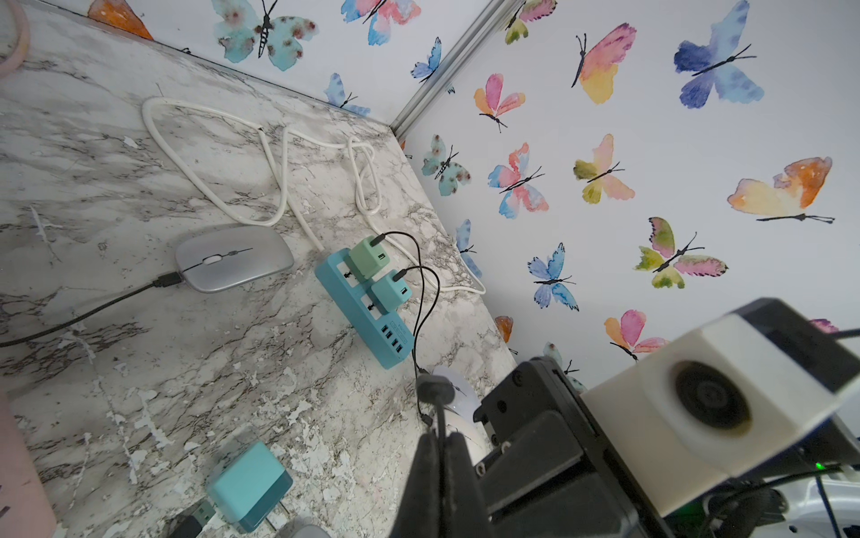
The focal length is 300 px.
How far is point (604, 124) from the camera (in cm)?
59.1
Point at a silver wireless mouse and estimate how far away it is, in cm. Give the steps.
Location: (231, 256)
Opposite edges: (226, 228), (241, 283)
Size in the image = √((241 - 226)² + (283 - 228)²) = 57 px
Real size ≈ 5.7 cm
Distance from the camera = focal length · real size / size in the image = 300 · 5.7 / 57 = 30.0 cm
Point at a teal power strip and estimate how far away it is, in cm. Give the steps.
Location: (383, 331)
Opposite edges: (328, 257), (404, 359)
Size in the image = √((404 - 328)² + (359 - 257)²) = 127 px
Real size ≈ 15.7 cm
Distance from the camera = focal length · real size / size in the image = 300 · 15.7 / 127 = 37.1 cm
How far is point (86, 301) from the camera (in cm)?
22.6
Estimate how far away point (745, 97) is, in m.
0.487
